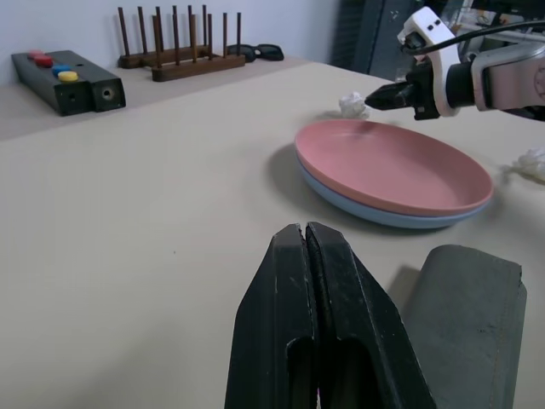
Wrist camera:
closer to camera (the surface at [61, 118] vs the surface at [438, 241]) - The surface at [438, 241].
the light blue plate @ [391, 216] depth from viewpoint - 266mm.
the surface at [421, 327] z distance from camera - 172mm.
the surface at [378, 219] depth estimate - 272mm.
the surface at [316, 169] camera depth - 287mm.
